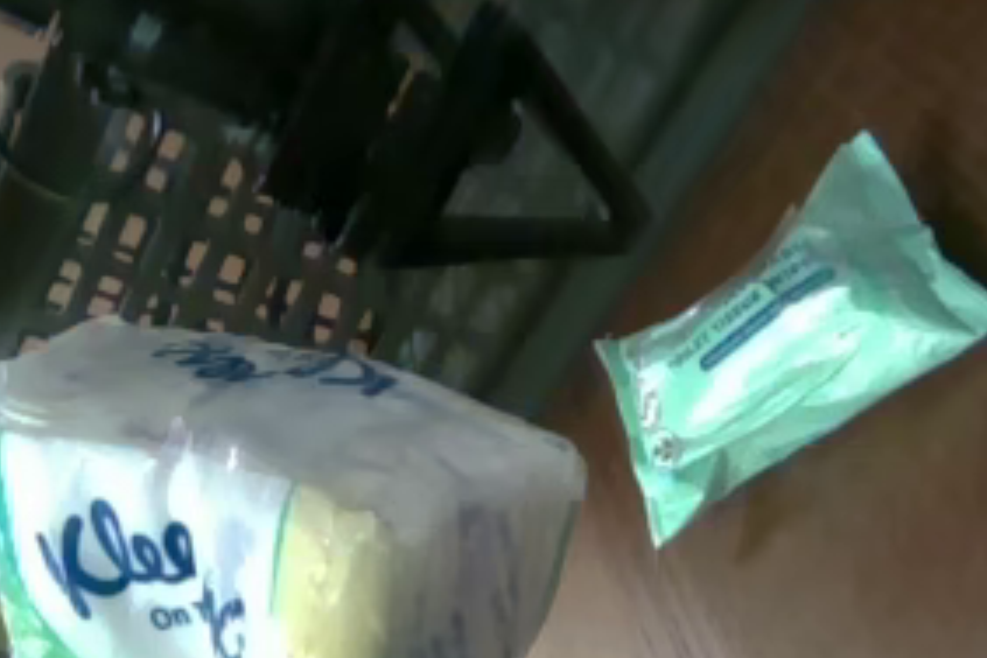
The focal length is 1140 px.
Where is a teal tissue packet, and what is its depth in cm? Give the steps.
Position in the image: (852, 313)
Edge pixels: (627, 432), (927, 232)
Apparent size = √((927 − 627)² + (432 − 232)²) = 361 px
Actual size ≈ 10.9 cm
Distance = focal length × actual size / apparent size = 1140 × 10.9 / 361 = 34.4 cm
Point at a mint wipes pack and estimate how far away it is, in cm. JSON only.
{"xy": [281, 523], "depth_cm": 8.0}
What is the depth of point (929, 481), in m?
0.305
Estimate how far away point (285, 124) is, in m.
0.288
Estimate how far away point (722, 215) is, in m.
0.475
